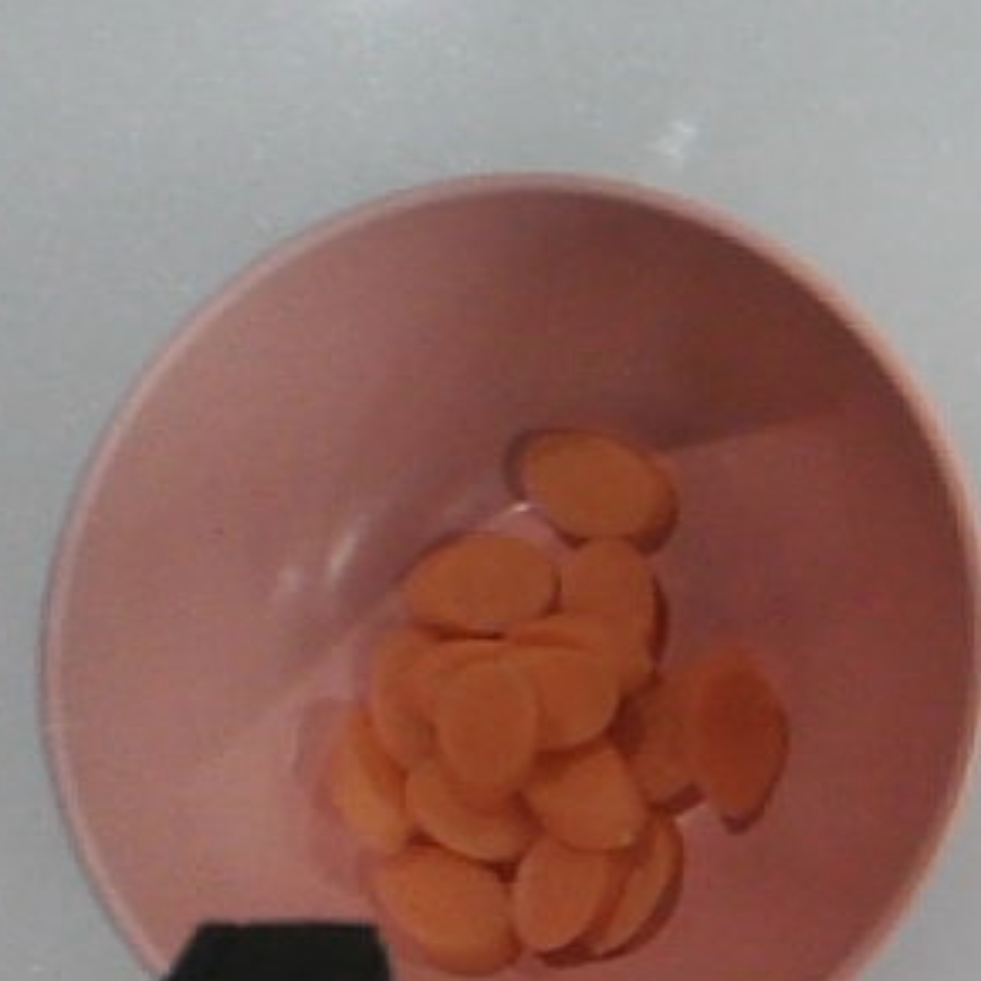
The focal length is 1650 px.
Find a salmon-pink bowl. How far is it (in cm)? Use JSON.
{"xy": [329, 417], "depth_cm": 27.8}
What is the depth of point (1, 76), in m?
0.321
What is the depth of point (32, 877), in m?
0.303
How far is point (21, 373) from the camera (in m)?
0.313
